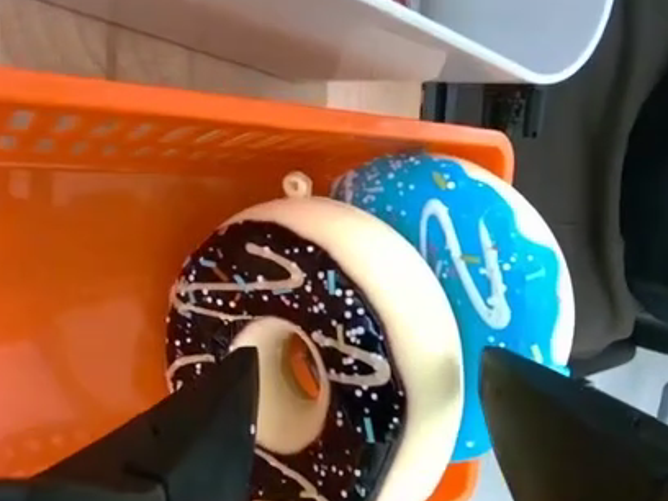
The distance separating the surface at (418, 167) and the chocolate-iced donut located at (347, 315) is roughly 4 cm.
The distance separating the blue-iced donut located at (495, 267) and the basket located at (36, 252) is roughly 11 cm.
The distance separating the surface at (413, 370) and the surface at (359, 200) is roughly 4 cm.
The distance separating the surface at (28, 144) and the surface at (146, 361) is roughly 7 cm.
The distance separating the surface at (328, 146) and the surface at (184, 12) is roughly 4 cm.
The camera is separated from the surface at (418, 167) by 13 cm.
